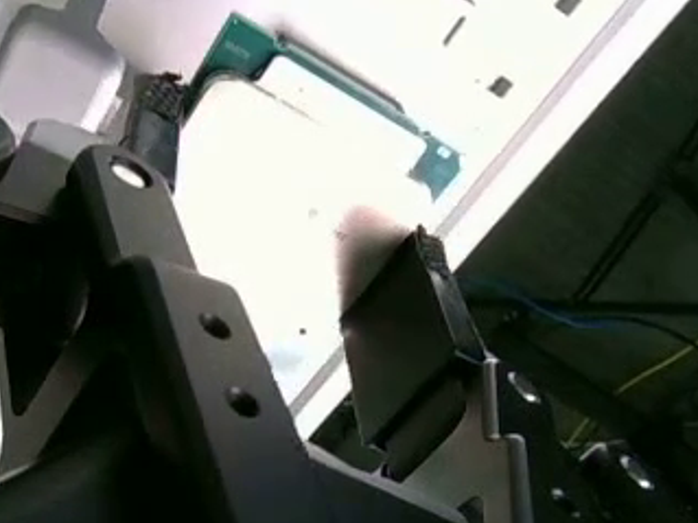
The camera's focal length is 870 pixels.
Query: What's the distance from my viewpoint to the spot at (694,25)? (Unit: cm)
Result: about 127.0 centimetres
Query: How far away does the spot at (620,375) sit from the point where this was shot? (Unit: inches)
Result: about 61.8 inches
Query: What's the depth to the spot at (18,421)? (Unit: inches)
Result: about 4.0 inches
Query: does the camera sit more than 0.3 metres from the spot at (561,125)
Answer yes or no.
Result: yes
